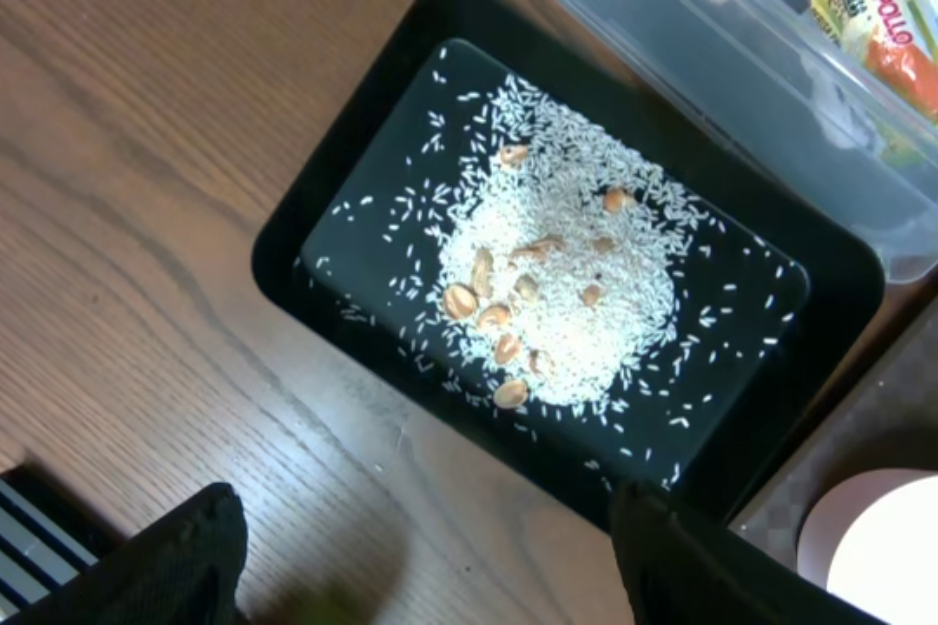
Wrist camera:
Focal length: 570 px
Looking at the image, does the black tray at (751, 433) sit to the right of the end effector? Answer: yes
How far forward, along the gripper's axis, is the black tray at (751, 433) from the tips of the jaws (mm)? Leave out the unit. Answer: 165
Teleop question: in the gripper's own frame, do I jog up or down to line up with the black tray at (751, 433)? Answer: down
